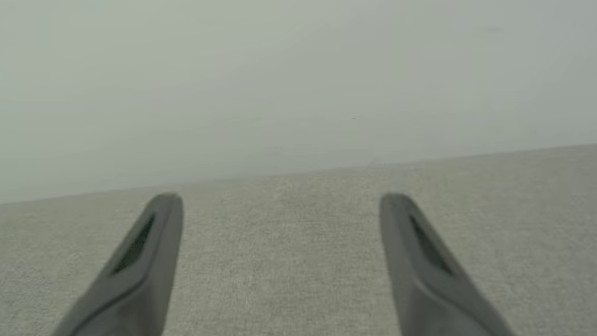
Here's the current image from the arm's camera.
<question>Of the two, pixel (x=258, y=330) and pixel (x=402, y=176), which is closest to the camera?
A. pixel (x=258, y=330)
B. pixel (x=402, y=176)</question>
<answer>A</answer>
<question>Can you tell how far pixel (x=43, y=68) is from the camera?
A. 54.2 inches
B. 25.8 inches</question>
<answer>B</answer>
<question>What is the distance between the camera and pixel (x=318, y=143)?
A. 26.5 inches
B. 12.2 inches
C. 5.6 inches</question>
<answer>A</answer>
